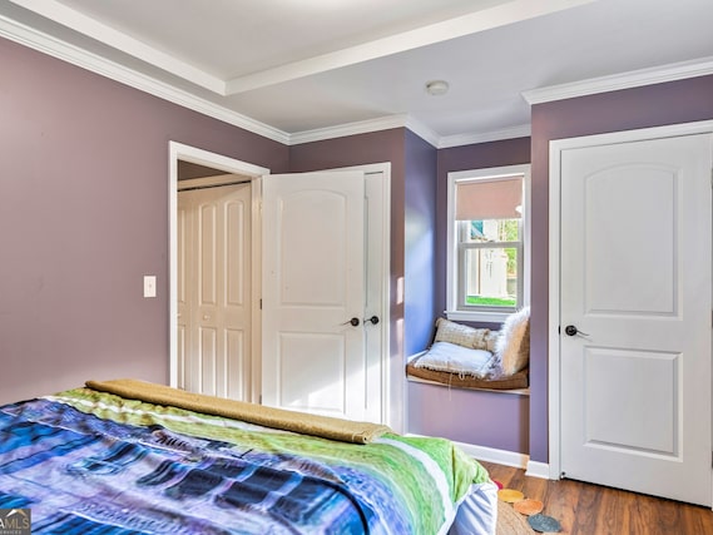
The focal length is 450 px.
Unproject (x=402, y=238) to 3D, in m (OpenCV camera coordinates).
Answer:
(0.33, -0.20, 3.17)

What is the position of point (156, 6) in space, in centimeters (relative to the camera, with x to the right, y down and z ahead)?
(-90, -116, 198)

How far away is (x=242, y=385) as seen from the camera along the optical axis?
11.6 ft

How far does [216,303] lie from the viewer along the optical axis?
3723 mm

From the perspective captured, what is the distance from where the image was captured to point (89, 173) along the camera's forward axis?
7.32 ft

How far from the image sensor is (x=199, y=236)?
384 cm

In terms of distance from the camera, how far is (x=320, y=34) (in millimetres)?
2244

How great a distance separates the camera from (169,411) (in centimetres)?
162

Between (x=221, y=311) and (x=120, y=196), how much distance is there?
1.52 metres

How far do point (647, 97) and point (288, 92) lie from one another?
2.02 m

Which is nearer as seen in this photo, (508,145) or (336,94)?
(336,94)

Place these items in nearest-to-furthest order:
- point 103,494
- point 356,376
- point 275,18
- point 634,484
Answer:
point 103,494 → point 275,18 → point 634,484 → point 356,376

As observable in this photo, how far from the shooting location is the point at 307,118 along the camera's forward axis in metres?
3.20

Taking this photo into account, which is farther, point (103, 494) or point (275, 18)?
point (275, 18)

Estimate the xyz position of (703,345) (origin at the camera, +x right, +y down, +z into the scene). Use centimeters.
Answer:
(178, 40, 231)

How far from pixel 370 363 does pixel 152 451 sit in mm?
2075

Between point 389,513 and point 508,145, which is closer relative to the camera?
point 389,513

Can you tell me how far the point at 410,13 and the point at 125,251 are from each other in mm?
1880

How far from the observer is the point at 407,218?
3.22 metres

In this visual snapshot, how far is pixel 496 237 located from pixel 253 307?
6.75ft

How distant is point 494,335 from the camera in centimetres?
346

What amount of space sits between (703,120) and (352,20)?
1.86 m

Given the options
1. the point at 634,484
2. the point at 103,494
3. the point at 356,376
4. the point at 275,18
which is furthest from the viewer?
the point at 356,376
